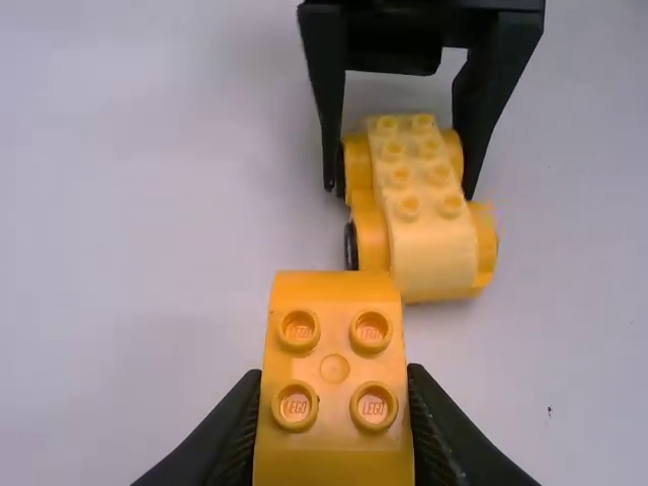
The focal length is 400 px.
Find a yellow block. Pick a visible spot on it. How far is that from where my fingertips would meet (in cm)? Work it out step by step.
Where the fingertips would meet: pixel (334, 390), depth ≈ 9.5 cm
Yellow block: pixel (334, 407), depth ≈ 8.3 cm
Ahead = object depth − fingertip depth = 8.3 − 9.5 = -1.2 cm
Right of the fingertips ≈ 0.0 cm
Down from the fingertips ≈ -0.1 cm
Total distance = √(ahead² + right² + down²) = √((-1.2)² + 0.0² + (-0.1)²) = 1.2 cm
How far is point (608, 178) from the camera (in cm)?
22.1
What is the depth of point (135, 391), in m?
0.150
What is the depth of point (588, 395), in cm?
15.5
